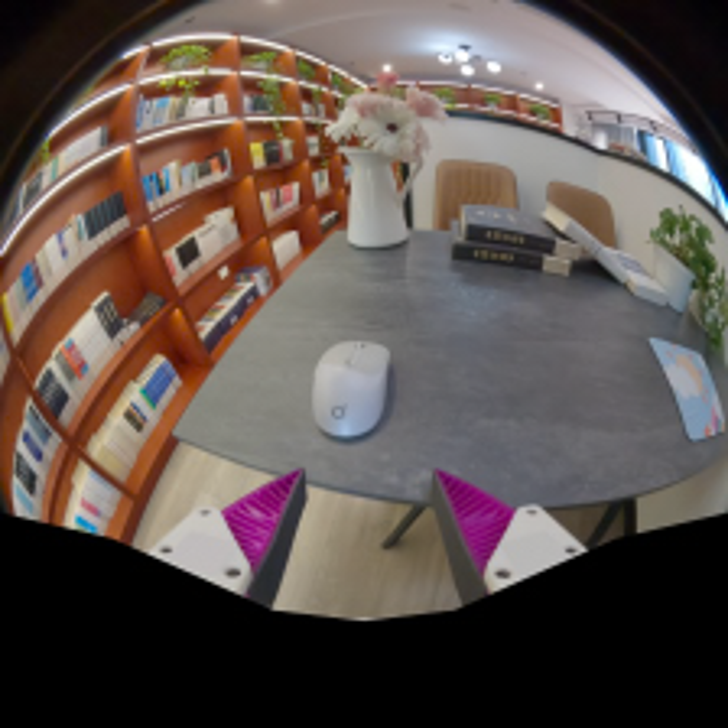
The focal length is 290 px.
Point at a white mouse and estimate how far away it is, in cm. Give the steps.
Pixel: (349, 381)
Endpoints: (313, 390), (385, 390)
Apparent span = 385 - 313 = 72 px
Physical span ≈ 6.1 cm
Depth = focal length · physical span / apparent span = 290 · 6.1 / 72 = 24.6 cm
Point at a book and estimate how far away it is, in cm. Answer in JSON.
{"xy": [489, 222], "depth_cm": 43.4}
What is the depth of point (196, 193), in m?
1.045
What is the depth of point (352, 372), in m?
0.240
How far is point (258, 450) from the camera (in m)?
0.234
